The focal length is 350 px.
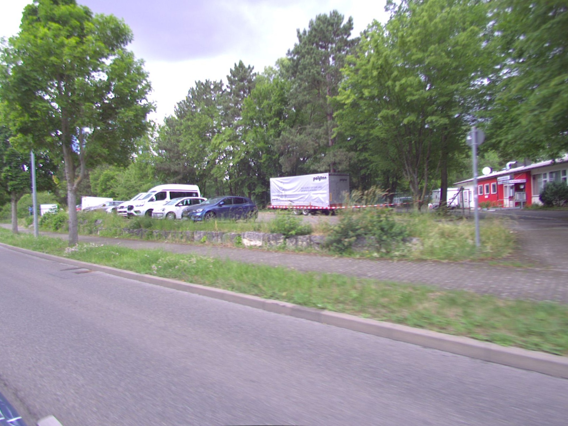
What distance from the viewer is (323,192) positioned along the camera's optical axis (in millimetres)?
26052

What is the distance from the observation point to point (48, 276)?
9.26 m

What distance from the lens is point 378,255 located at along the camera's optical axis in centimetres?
894

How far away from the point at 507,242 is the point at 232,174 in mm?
32188

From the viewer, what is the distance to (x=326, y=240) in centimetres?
1006

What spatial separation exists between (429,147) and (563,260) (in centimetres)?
1543

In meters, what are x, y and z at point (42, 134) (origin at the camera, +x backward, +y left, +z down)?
(-14.88, 10.52, -3.31)

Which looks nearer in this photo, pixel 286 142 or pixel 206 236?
pixel 206 236

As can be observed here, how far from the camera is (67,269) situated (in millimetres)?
10490

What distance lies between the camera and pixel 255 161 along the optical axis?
3853 centimetres

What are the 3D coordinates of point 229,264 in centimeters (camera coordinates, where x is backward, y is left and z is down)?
(-838, 129, 118)

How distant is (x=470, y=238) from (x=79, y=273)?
10.6m

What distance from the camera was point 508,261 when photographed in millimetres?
7666

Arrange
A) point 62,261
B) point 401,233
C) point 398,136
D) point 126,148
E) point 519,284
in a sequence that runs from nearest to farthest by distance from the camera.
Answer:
point 519,284
point 401,233
point 62,261
point 126,148
point 398,136

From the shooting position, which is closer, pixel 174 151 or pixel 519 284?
pixel 519 284

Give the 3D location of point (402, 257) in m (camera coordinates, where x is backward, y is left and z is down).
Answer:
(-8.39, -2.74, 1.00)

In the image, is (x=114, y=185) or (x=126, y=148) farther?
(x=114, y=185)

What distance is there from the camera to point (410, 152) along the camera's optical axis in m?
26.2

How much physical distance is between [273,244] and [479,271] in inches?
222

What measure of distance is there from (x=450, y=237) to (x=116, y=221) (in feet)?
61.8

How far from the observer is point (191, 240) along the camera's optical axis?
14471 mm

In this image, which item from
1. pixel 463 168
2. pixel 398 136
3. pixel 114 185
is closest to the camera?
pixel 398 136

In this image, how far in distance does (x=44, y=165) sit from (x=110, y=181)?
44977 millimetres
